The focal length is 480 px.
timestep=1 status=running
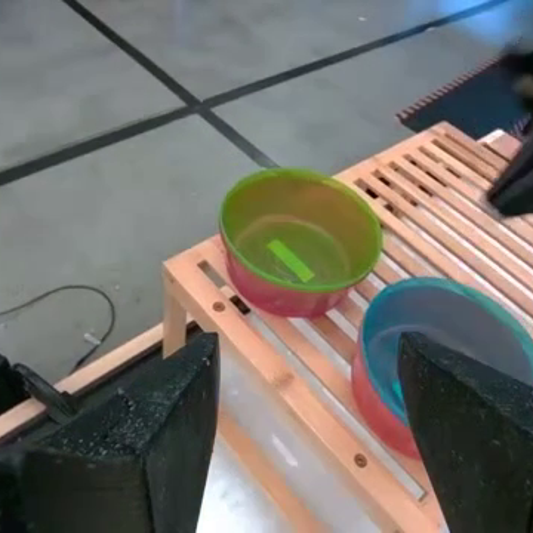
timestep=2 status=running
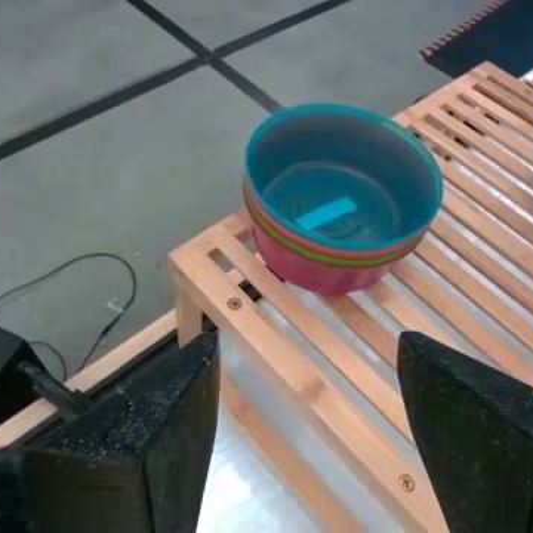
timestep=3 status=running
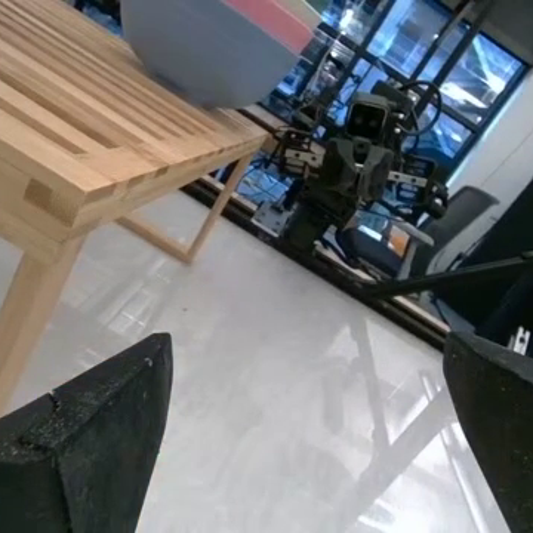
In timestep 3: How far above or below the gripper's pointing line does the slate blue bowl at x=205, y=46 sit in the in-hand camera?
0.090 m up.
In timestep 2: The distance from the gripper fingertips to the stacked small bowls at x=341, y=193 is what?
0.238 m.
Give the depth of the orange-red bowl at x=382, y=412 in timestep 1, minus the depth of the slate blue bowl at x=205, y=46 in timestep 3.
-0.055 m.
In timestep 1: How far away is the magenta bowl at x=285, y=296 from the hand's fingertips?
0.220 m.
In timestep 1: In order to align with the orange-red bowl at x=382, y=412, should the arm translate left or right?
Right.
